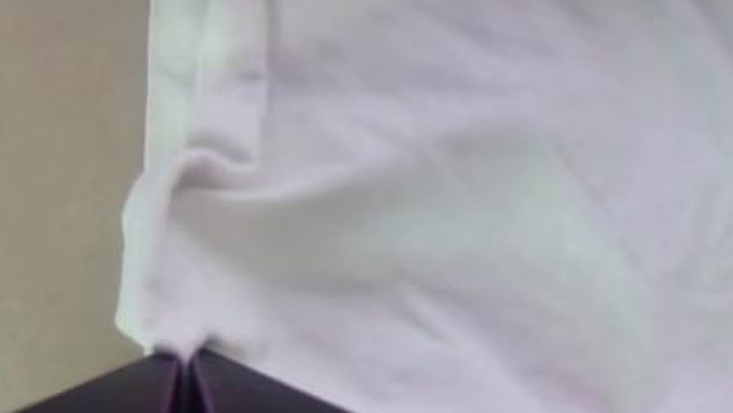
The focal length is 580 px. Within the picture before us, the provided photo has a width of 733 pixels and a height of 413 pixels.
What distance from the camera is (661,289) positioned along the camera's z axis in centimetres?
19.1

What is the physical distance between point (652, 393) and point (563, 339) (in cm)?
5.3

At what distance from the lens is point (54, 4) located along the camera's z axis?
14.0 centimetres

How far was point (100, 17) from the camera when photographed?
144 millimetres

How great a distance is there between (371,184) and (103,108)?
0.249 ft

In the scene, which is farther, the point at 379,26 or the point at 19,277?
the point at 379,26

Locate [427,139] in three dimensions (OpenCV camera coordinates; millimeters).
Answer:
(18, -19, 164)

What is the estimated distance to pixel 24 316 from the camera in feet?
0.442

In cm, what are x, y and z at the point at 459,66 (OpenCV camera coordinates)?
(2.9, -4.1, 16.9)

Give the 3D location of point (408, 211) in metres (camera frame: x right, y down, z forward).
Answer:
(0.012, 0.001, 0.163)

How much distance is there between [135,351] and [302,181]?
64mm

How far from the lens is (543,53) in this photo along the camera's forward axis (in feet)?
0.585

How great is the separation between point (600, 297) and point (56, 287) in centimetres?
16.9

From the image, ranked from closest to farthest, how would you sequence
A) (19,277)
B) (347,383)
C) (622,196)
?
(19,277) → (347,383) → (622,196)

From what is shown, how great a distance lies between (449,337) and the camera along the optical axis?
168 mm

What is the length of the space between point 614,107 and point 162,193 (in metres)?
0.149

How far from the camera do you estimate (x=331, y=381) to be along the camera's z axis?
6.21 inches

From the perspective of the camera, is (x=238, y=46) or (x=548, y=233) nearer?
(x=238, y=46)

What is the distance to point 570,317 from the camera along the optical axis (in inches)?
7.10

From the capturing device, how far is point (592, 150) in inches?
7.17

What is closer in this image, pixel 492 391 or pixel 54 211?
pixel 54 211

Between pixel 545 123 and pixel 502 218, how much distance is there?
32 millimetres

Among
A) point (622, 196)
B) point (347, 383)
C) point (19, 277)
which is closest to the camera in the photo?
point (19, 277)
